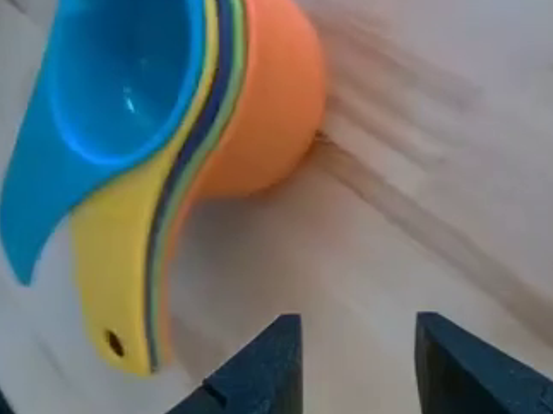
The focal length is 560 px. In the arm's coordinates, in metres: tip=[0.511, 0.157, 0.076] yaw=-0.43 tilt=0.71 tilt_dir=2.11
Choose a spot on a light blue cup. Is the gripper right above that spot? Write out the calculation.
Light blue cup: at (120, 70)
Where the gripper would land: (488, 306)
Error right in the picture ~ -0.108 m
Error up in the picture ~ 0.078 m
Picture right, in the arm's axes = (cos(yaw), sin(yaw)) = (cos(-0.43), sin(-0.43)) = (0.909, -0.417)
Picture up, in the arm's axes = (-sin(yaw), cos(yaw)) = (0.417, 0.909)
Move = error right * picture right + error up * picture up = -0.108 * (0.909, -0.417) + 0.078 * (0.417, 0.909) = (-0.066, 0.116) m
Goal = tip + move = (0.511, 0.157) + (-0.066, 0.116) = (0.445, 0.273) m
Length of the move = sqrt((-0.066)**2 + 0.116**2) = 0.133 m
Lined up (within 0.02 m)? 0.133 >= 0.02, so no
